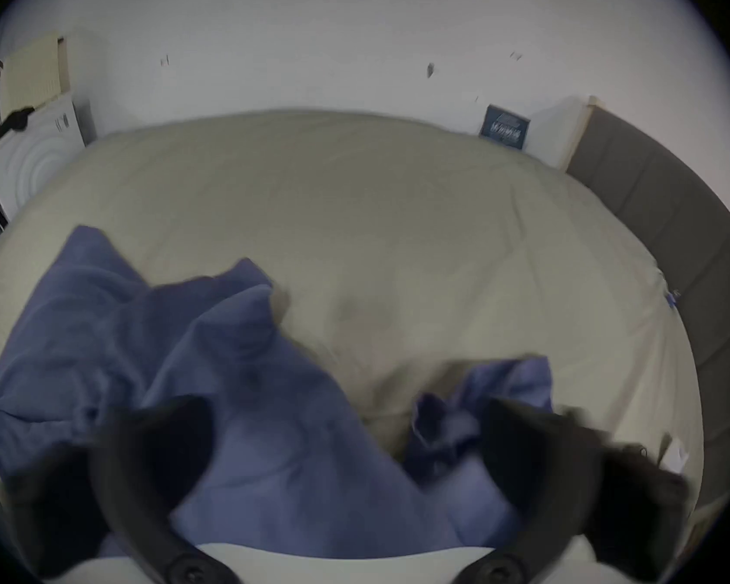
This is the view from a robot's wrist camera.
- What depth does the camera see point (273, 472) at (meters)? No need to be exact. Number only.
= 0.13
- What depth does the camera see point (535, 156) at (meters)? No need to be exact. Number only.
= 0.70
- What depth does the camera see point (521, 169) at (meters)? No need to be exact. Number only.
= 0.47
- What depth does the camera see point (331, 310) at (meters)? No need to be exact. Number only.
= 0.18
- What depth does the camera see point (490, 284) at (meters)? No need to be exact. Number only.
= 0.22
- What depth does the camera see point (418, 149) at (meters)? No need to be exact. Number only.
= 0.42
